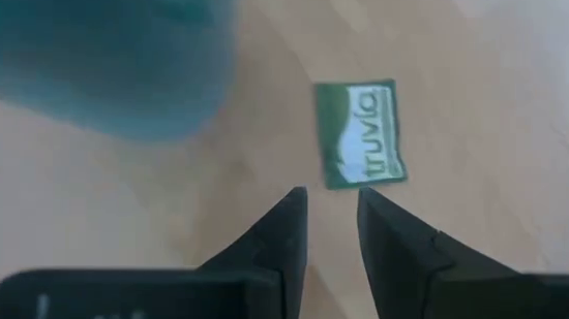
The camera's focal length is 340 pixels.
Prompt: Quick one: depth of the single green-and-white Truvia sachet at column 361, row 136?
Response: ~6in

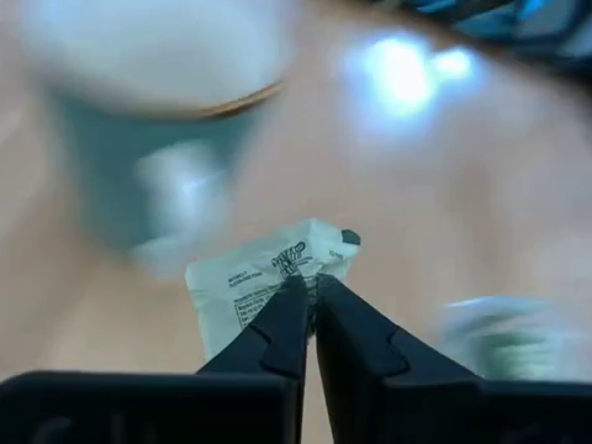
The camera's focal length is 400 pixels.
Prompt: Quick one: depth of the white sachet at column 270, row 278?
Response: ~4in

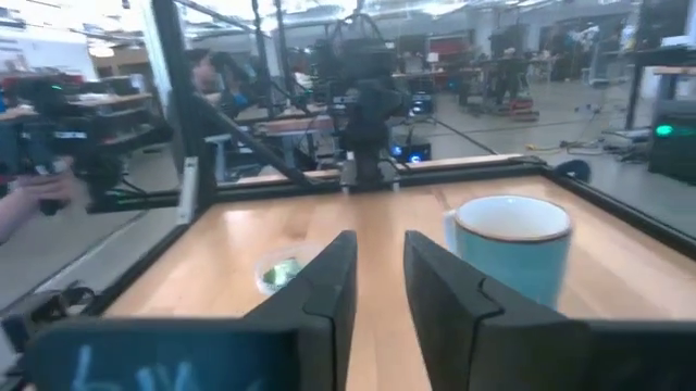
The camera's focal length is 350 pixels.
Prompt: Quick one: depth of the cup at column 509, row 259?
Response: ~11in

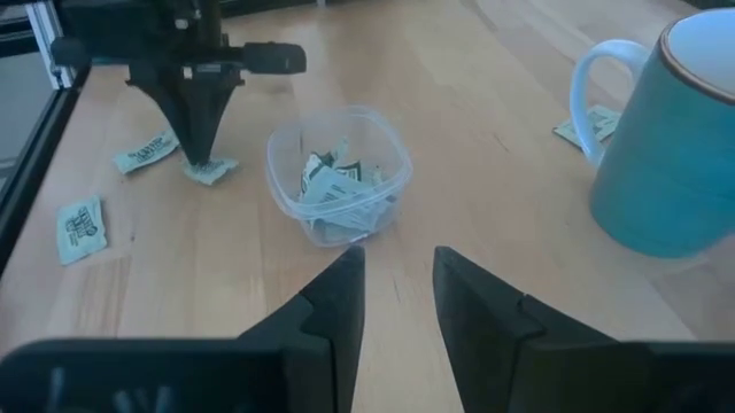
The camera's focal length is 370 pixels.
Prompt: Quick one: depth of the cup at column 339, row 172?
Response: ~9in

